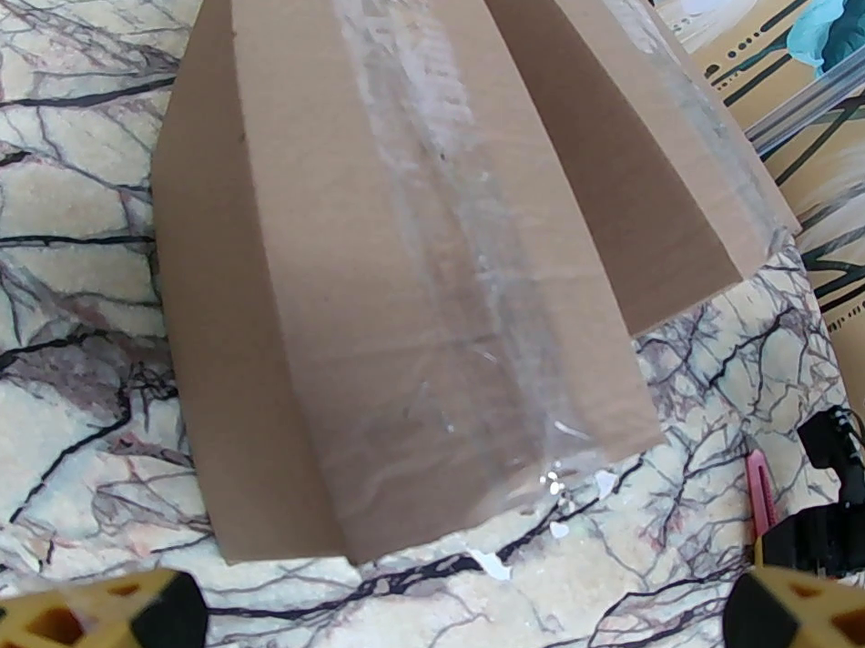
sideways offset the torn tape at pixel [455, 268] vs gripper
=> right: 7 millimetres
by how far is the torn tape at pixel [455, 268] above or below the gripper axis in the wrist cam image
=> up: 9 millimetres
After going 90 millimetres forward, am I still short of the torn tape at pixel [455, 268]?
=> yes
